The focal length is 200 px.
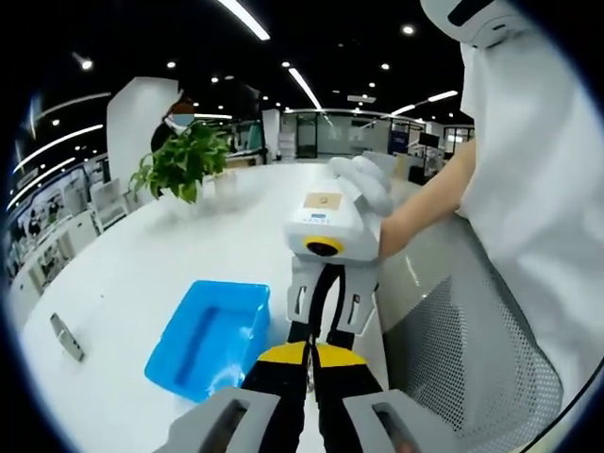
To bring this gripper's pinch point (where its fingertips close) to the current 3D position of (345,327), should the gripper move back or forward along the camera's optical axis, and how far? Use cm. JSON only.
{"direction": "forward", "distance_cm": 4.2}

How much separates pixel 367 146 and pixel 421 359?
5.927m

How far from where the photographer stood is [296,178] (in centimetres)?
106.6

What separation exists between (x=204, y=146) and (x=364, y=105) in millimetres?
5791

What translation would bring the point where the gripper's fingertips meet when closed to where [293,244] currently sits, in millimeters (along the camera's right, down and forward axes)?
(-17, -60, 31)

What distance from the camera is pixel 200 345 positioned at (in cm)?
21.5

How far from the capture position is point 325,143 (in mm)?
5147

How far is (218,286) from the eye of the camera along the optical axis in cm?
25.9

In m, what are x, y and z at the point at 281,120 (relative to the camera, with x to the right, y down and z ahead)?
(-0.893, -3.629, 4.839)

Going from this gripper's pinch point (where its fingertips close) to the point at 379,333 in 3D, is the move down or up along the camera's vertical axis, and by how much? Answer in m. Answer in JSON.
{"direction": "down", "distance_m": 0.062}

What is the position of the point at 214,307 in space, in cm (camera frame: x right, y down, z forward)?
(-15.4, 9.6, 27.6)

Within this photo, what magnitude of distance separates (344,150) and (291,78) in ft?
8.584

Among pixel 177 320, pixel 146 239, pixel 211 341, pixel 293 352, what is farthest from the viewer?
pixel 146 239

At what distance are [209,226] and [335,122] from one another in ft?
18.456

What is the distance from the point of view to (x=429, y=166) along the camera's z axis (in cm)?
385.0

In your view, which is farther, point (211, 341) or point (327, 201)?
point (211, 341)

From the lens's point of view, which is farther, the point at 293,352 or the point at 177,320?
the point at 177,320

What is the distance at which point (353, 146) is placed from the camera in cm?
511.7

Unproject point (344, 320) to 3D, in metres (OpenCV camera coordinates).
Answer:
(0.027, 0.063, 0.159)

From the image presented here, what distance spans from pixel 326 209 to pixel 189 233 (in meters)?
0.535

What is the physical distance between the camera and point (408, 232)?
0.212 metres

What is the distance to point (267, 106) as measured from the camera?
4486 mm

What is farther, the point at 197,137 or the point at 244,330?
the point at 197,137

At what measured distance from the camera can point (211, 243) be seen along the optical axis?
457 mm

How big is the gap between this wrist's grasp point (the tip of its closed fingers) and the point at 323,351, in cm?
1.7

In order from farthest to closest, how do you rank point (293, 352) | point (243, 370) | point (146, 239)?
point (146, 239) → point (243, 370) → point (293, 352)

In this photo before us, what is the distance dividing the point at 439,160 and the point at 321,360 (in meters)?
5.221
